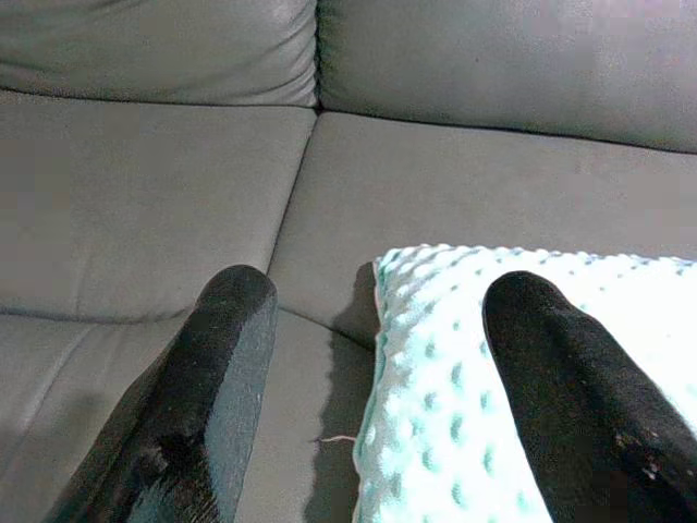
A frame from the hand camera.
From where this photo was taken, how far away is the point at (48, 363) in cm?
About 32.2 cm.
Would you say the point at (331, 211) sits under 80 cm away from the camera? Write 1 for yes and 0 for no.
1
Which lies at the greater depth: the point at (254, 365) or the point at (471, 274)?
The point at (471, 274).
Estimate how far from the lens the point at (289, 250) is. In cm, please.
About 39.5 cm.
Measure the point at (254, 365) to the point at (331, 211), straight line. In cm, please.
About 34.5 cm.
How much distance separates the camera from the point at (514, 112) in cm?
About 48.5 cm.
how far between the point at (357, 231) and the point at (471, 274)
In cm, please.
About 15.2 cm.
